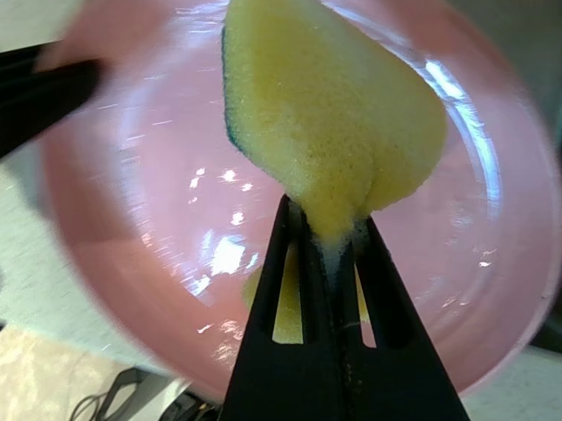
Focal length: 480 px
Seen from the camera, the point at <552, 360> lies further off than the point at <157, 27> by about 19.2 cm.
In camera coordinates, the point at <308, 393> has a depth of 7.3 cm.
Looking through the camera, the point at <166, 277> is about 21.2 cm away.
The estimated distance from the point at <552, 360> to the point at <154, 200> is 32.8 cm.
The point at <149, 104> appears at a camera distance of 20.1 cm.
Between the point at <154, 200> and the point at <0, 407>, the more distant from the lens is the point at <0, 407>.
